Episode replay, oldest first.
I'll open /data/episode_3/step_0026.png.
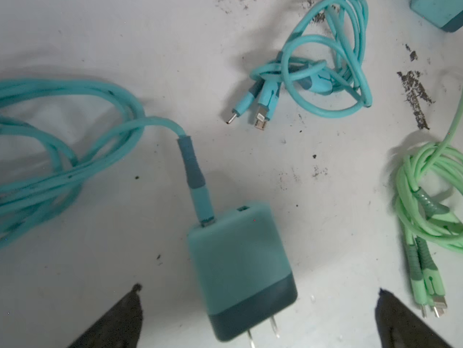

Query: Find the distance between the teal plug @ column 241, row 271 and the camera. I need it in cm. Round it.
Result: 11 cm
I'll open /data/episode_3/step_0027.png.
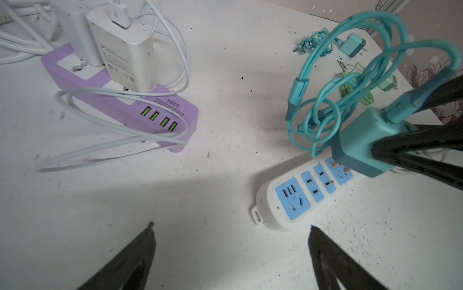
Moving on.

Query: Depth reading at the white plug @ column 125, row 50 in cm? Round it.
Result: 13 cm
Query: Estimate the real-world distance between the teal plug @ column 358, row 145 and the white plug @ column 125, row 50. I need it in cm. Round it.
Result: 20 cm
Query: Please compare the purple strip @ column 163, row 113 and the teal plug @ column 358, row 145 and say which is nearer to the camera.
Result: the teal plug
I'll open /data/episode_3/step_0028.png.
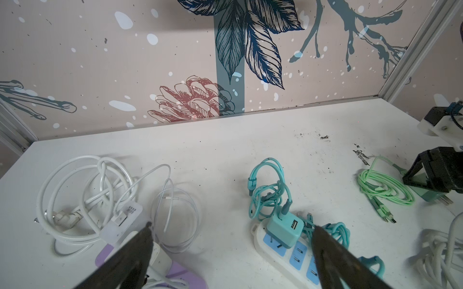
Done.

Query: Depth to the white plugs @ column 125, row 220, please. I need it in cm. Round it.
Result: 21 cm
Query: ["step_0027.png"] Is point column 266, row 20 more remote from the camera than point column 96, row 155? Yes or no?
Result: yes
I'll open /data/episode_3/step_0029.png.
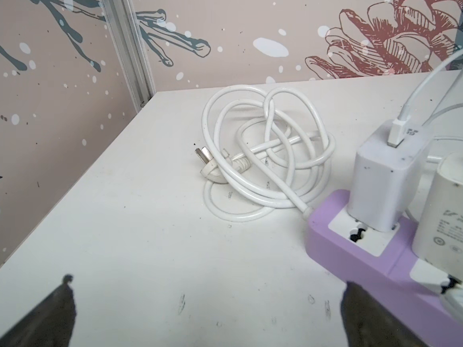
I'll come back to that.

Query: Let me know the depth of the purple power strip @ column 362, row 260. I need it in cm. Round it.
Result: 18 cm
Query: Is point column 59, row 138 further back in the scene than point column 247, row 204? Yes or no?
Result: yes
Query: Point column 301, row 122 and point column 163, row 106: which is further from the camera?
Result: point column 163, row 106
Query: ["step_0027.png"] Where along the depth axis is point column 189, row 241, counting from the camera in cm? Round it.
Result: 16 cm
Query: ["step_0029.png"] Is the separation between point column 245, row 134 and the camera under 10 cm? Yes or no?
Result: no
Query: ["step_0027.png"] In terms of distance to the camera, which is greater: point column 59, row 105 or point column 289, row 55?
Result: point column 289, row 55
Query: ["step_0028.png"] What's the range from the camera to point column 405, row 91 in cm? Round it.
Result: 59 cm
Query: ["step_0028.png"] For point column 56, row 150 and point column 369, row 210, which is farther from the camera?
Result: point column 56, row 150
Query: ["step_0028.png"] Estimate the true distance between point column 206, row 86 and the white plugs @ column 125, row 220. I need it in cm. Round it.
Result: 38 cm
